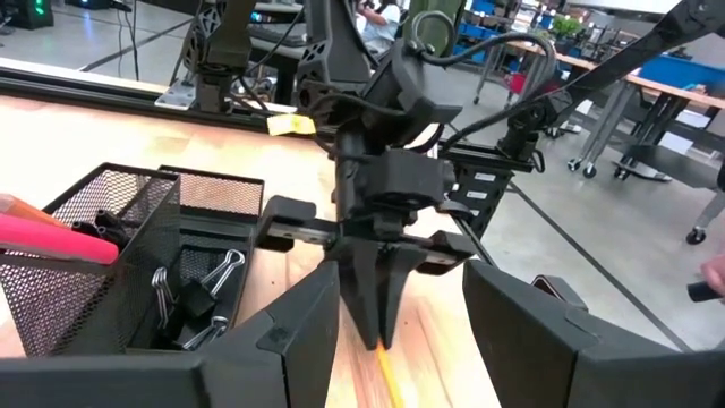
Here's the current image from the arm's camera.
[request] Relative to the gripper, is the organizer near [76, 299] on the left? Reply YES or NO.
[reply] YES
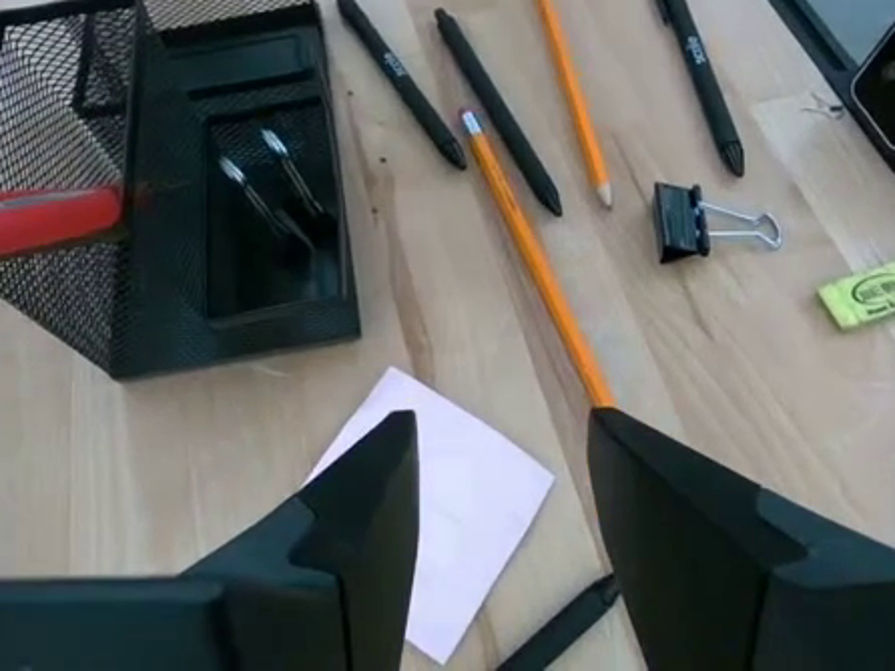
[request] Relative to the gripper, is the black pen near [390, 67] on the left? Reply YES or NO.
[reply] YES
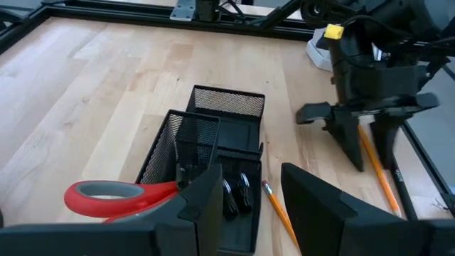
[request] Relative to the gripper, is the red-handled scissors near [143, 196] on the left? Reply YES or NO.
[reply] YES
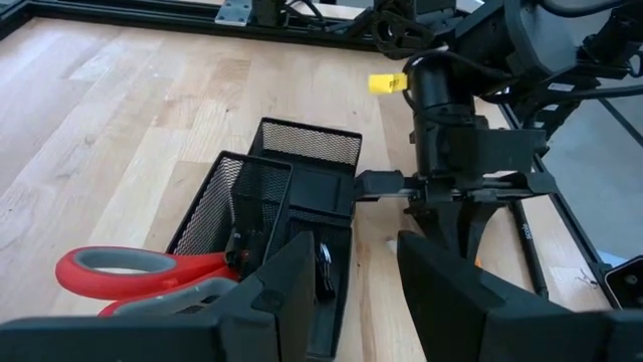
[request] Relative to the gripper, is the red-handled scissors near [164, 285] on the left? Reply YES or NO.
[reply] YES
